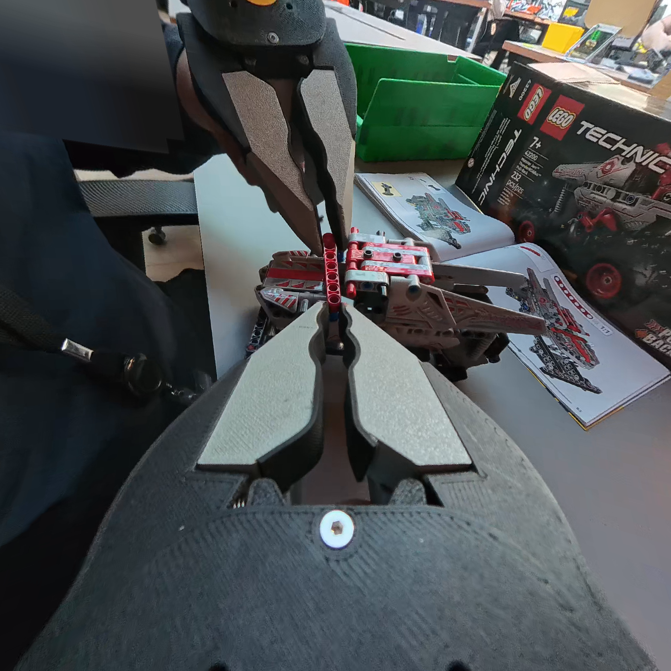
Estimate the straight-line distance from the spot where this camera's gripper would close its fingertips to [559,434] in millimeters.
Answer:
189

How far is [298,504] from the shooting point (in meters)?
0.157

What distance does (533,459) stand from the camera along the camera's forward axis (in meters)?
0.189

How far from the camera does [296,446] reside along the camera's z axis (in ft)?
0.225

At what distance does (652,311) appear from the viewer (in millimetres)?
253

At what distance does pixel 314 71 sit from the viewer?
6.33 inches

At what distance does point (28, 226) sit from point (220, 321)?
116 millimetres

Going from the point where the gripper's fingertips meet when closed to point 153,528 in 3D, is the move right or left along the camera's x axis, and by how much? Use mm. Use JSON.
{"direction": "left", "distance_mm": 34}

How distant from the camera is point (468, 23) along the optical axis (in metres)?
2.551

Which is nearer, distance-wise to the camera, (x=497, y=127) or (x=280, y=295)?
(x=280, y=295)

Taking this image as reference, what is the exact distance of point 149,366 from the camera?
188mm

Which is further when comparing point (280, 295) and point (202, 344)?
point (202, 344)

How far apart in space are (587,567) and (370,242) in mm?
217

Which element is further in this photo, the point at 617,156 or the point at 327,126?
the point at 617,156

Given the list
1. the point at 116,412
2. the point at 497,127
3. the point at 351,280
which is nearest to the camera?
the point at 351,280

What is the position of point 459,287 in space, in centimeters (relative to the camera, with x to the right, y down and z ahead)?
(7.2, -2.8, 16.4)

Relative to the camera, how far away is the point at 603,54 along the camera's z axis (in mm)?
1476

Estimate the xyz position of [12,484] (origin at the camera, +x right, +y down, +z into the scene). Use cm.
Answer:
(-14.1, 6.5, 12.3)

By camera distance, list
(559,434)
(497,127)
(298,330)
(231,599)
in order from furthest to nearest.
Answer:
(497,127)
(559,434)
(298,330)
(231,599)

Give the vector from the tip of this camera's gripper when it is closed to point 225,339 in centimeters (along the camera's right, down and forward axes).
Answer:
(-8.5, 1.7, 6.5)

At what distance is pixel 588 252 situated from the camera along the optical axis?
0.285 metres

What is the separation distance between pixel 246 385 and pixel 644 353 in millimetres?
357

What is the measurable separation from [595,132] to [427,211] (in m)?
0.162

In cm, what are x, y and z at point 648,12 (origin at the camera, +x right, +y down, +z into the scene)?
(140.7, -145.1, 126.5)

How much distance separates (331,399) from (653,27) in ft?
9.359

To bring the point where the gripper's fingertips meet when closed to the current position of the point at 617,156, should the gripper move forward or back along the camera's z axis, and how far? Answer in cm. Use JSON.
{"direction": "forward", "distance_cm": 9.7}

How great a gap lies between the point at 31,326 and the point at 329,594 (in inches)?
7.01
